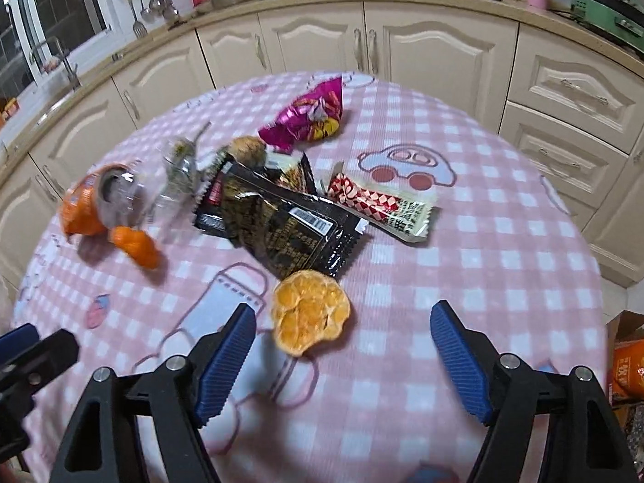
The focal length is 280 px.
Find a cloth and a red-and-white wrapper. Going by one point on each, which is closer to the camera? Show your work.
Cloth: at (365, 430), depth ≈ 9.5 cm
Red-and-white wrapper: at (378, 205), depth ≈ 15.3 cm
Depths: 9.5 < 15.3
Closer: cloth
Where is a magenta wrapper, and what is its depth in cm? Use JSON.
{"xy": [310, 116], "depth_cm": 19.9}
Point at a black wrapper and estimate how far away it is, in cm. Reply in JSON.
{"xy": [286, 220], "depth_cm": 13.9}
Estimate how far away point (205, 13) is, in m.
1.114
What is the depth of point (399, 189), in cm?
17.5
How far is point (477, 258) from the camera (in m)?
0.138
